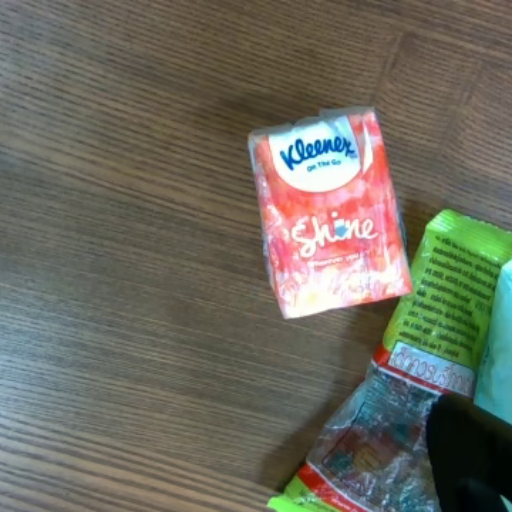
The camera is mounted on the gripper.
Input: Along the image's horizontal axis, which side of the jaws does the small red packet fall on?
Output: Right
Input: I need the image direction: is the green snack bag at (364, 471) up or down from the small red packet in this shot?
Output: Down
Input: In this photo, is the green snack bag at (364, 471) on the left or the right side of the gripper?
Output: Right
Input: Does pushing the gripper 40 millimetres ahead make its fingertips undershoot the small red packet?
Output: Yes
